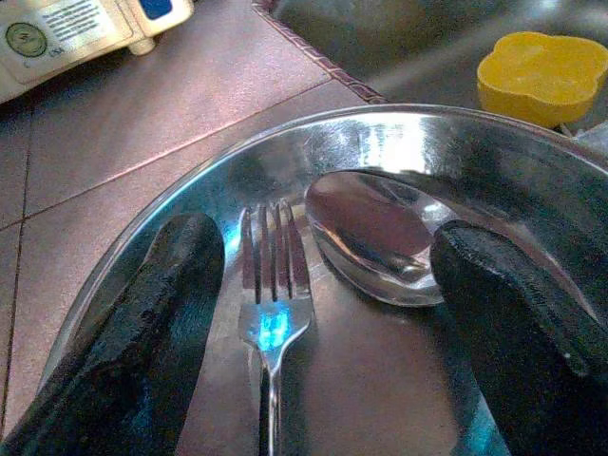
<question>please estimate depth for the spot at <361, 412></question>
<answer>10.6 cm</answer>
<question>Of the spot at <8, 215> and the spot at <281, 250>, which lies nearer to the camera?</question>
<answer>The spot at <281, 250></answer>
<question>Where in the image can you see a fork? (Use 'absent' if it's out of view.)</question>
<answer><275, 285></answer>
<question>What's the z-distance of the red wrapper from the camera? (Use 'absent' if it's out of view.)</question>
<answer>absent</answer>
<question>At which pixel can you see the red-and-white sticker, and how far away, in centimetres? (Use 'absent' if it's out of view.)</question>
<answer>absent</answer>
